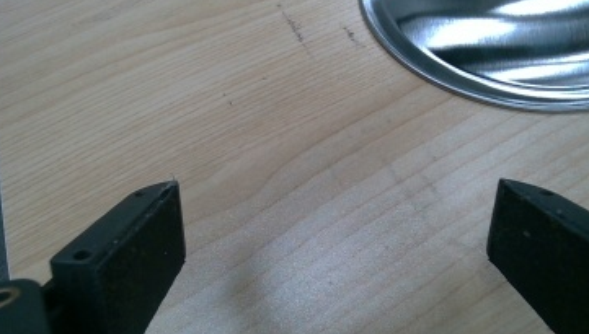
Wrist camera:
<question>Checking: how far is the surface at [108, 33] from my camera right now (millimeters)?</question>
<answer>190 mm.</answer>
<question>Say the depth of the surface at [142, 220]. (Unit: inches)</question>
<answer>3.0 in.</answer>
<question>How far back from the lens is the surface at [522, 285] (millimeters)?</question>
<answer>72 mm.</answer>
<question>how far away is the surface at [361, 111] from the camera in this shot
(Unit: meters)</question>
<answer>0.146 m.</answer>
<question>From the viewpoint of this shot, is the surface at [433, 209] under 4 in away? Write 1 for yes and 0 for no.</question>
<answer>0</answer>
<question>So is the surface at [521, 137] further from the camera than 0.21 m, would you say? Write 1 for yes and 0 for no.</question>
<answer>0</answer>
